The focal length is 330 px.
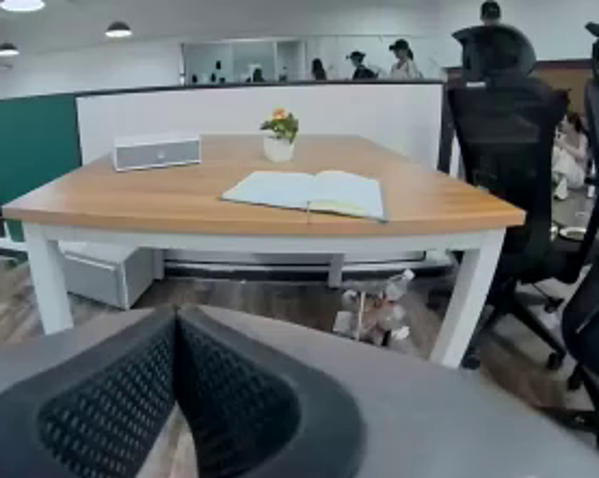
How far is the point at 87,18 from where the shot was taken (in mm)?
4190

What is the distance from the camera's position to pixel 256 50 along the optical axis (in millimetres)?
5322

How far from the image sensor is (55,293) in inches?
23.07

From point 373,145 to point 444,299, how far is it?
0.891 m

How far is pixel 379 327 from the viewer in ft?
3.449

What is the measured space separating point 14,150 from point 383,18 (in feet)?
21.004

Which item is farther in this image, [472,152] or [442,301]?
[442,301]

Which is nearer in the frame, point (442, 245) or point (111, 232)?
point (111, 232)

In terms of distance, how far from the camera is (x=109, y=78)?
15.816ft

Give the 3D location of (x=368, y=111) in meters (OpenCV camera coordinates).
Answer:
(0.344, -0.567, 1.496)

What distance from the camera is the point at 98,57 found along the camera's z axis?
4580 mm

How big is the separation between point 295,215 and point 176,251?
129.4 cm

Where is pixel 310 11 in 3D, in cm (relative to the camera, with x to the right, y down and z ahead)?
(46.5, -401.8, 517.6)

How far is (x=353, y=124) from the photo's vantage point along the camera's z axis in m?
1.509

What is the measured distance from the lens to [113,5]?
424.8 centimetres

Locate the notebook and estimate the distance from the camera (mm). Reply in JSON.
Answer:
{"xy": [310, 197], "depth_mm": 626}

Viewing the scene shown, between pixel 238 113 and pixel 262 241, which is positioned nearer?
pixel 262 241

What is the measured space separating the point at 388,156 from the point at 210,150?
58.9 cm
